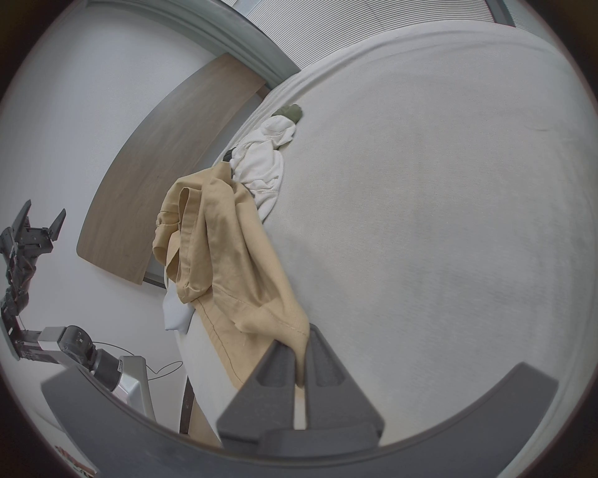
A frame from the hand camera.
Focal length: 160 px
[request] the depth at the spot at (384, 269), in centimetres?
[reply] About 10.1 centimetres
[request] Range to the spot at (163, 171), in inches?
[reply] About 23.8 inches
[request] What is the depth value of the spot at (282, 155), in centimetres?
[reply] About 27.1 centimetres
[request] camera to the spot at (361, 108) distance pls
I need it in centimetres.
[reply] About 18.3 centimetres
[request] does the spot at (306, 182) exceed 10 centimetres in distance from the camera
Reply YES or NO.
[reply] YES
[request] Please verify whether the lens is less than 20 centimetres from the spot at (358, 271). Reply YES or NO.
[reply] YES
